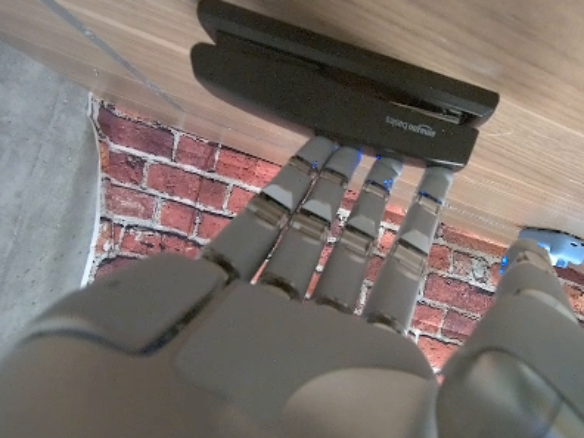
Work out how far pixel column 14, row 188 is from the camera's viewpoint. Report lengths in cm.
roughly 58.9 centimeters
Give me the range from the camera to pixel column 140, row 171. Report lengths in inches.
roughly 32.4 inches
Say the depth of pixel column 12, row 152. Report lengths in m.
roughly 0.565 meters
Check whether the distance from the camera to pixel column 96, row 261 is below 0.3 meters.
nope
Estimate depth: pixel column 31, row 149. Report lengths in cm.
roughly 59.1 centimeters
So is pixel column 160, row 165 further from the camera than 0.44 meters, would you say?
yep
